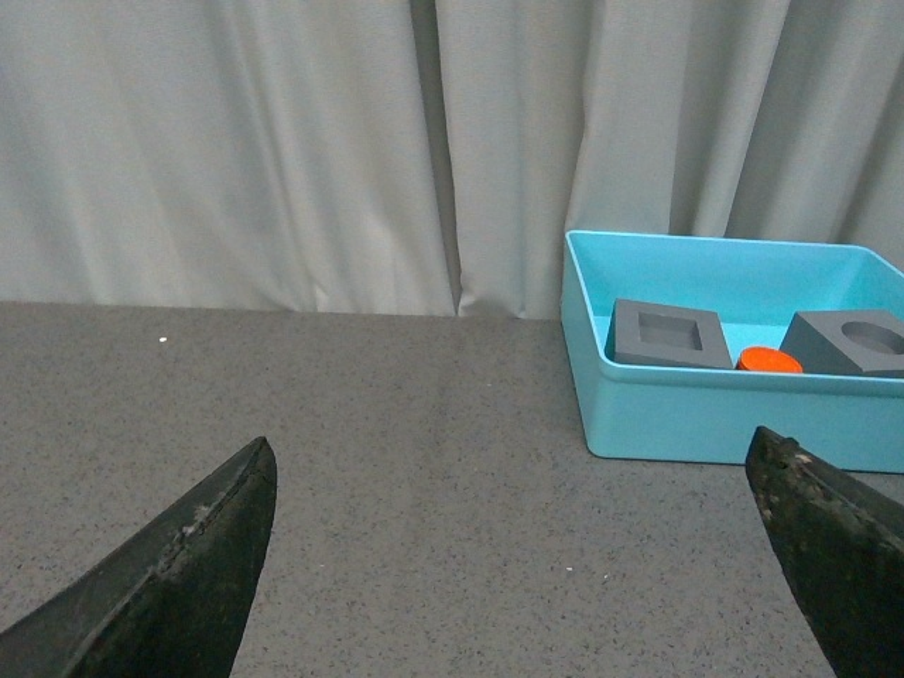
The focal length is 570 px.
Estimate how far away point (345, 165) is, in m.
0.558
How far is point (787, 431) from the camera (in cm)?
43.3
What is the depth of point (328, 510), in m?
0.415
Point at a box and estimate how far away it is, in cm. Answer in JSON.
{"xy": [641, 410], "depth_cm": 42.8}
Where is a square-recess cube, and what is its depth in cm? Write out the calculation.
Pixel: (664, 335)
Opposite edges: (610, 329), (726, 344)
Apparent span = √((726 - 610)² + (344 - 329)²) = 117 px
Actual span ≈ 9.5 cm
Depth = focal length · actual span / apparent span = 570 · 9.5 / 117 = 46.3 cm
